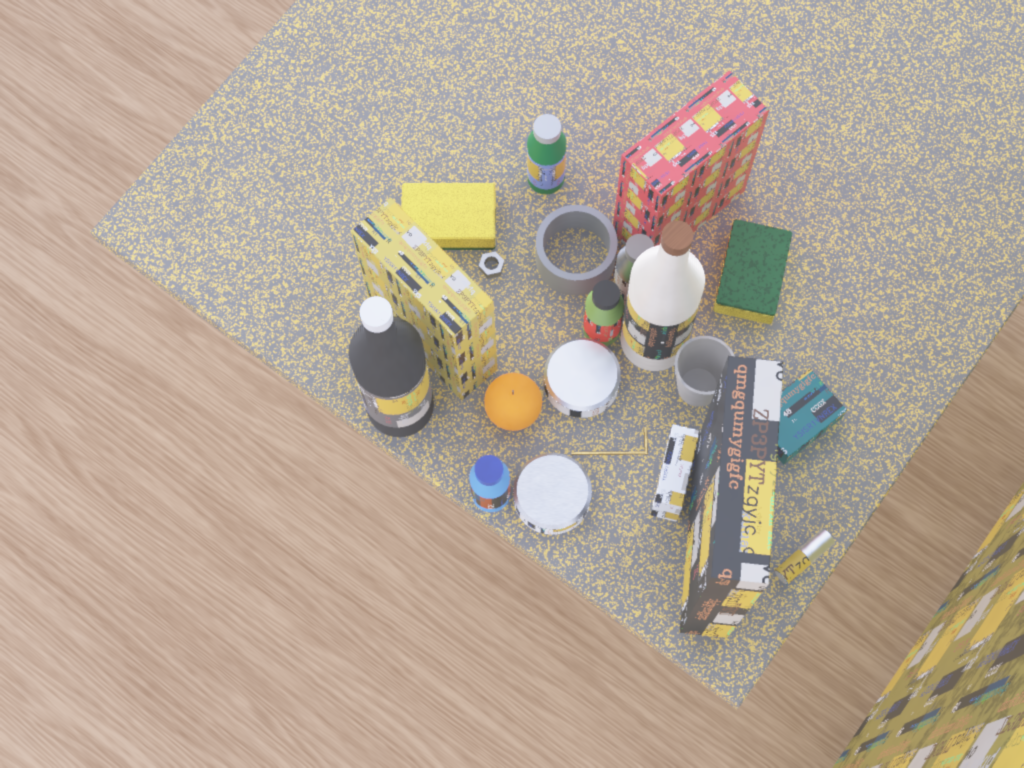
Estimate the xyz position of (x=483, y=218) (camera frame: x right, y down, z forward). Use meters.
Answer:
(-0.032, -0.188, 1.827)

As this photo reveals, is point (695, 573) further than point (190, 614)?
No

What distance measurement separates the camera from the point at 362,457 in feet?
8.415

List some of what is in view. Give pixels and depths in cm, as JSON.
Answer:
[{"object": "hex key", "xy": [620, 452], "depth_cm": 177.5}, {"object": "nut", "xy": [491, 257], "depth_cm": 184.0}]

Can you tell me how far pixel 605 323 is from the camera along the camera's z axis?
1.744m

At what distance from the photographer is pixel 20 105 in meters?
2.761

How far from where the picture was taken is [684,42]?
1.933 m

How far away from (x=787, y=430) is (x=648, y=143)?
0.349m

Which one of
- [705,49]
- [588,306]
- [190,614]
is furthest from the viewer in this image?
[190,614]

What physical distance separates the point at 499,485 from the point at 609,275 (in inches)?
11.89

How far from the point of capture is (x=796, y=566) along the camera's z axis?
5.632 feet

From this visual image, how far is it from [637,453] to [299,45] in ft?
2.119

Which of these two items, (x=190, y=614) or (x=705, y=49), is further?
(x=190, y=614)

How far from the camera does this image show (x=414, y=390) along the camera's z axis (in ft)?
5.430

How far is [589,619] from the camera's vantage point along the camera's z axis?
2482mm

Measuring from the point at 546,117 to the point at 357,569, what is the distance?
990 millimetres

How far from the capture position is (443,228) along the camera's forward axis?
5.985ft

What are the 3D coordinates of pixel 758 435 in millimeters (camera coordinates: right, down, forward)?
(224, 47, 1457)
